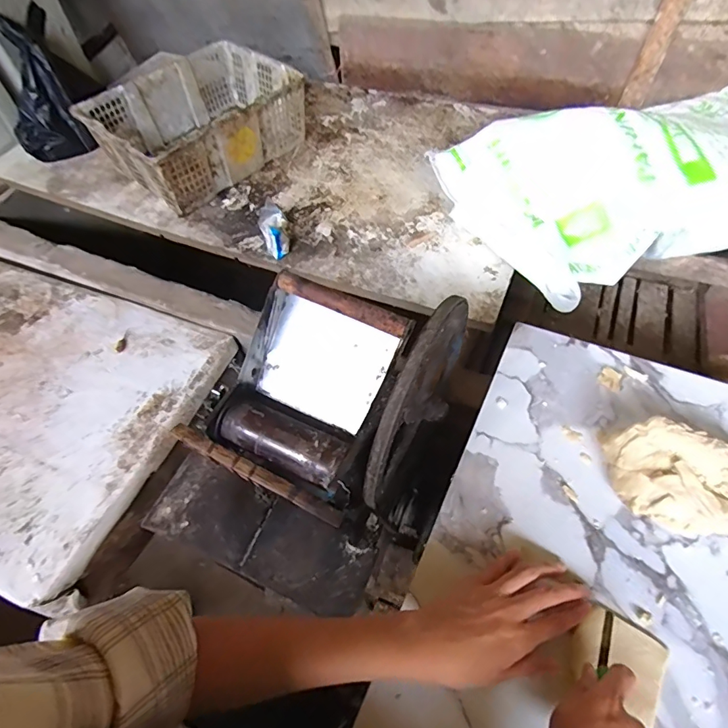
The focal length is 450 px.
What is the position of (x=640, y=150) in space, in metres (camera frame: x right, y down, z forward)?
(0.507, -0.392, 0.823)

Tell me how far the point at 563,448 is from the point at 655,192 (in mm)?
603

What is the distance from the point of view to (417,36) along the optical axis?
1.276m

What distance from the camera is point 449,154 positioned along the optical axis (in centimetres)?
96.1

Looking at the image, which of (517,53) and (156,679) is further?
(517,53)

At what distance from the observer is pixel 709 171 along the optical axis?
2.562 feet

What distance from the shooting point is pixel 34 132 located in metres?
1.168

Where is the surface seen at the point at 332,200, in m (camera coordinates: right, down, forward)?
(-0.077, -0.400, 1.100)

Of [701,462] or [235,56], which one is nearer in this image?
[701,462]

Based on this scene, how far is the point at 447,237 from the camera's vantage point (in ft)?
3.279

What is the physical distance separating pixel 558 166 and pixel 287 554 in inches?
33.35

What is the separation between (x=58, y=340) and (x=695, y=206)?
1258 mm

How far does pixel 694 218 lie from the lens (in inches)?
32.43

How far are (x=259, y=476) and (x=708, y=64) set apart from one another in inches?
56.81

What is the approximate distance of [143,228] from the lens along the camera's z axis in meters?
1.096

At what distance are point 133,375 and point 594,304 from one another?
103.9 centimetres

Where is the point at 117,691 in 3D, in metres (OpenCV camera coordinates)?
(-0.145, 0.192, 0.260)

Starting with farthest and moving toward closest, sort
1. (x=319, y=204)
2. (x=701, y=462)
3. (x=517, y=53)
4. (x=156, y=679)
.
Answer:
(x=517, y=53), (x=319, y=204), (x=701, y=462), (x=156, y=679)

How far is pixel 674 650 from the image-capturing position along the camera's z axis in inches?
14.65

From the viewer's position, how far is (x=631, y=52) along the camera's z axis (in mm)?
1133

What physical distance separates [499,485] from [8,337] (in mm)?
1023

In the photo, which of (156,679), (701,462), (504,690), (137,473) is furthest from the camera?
(137,473)

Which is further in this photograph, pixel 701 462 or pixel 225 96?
pixel 225 96
